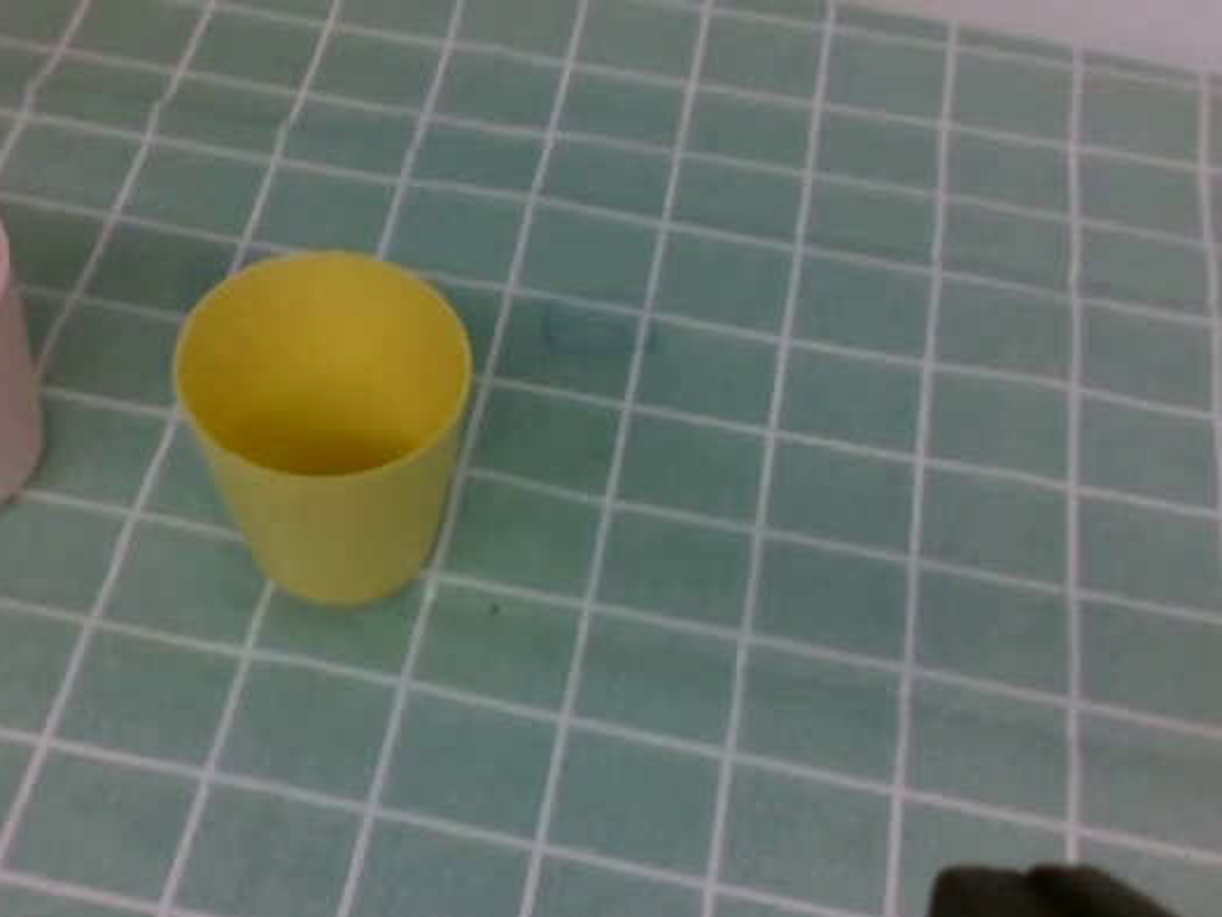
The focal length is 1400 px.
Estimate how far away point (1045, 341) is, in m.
0.50
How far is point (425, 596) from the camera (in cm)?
43.7
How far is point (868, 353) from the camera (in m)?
0.50
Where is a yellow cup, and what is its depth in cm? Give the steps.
Pixel: (322, 362)
Opposite edges: (268, 263), (418, 563)
Apparent size = sqrt((418 - 268)**2 + (563 - 263)**2) = 335 px
Physical size ~ 9.8 cm
Depth = focal length * physical size / apparent size = 1400 * 9.8 / 335 = 41.0 cm
